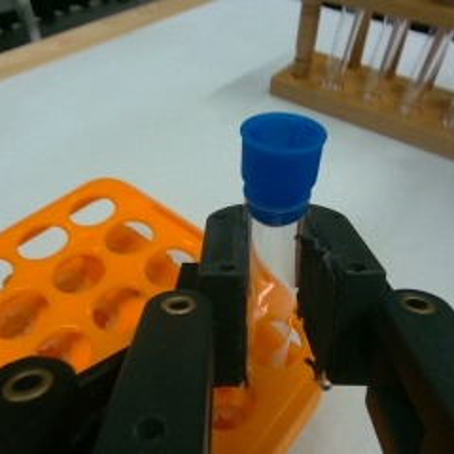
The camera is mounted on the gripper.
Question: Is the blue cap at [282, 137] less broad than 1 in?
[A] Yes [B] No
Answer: [A] Yes

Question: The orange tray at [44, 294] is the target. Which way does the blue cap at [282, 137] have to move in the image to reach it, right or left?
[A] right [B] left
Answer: [B] left

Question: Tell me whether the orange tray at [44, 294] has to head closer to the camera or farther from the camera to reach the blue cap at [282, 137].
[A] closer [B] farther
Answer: [A] closer

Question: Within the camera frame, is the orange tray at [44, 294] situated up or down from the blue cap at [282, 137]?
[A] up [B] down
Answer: [B] down

